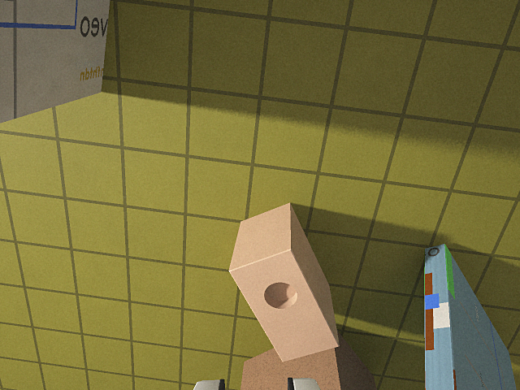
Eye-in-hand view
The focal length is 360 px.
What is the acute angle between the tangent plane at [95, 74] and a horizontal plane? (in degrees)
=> approx. 90 degrees
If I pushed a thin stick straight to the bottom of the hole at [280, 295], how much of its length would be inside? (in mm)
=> approx. 6 millimeters
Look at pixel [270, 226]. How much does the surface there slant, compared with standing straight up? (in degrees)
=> approx. 0 degrees
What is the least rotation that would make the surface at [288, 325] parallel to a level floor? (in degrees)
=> approx. 0 degrees
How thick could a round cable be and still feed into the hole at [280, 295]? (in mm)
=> approx. 17 millimeters
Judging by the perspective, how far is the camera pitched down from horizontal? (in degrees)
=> approx. 66 degrees
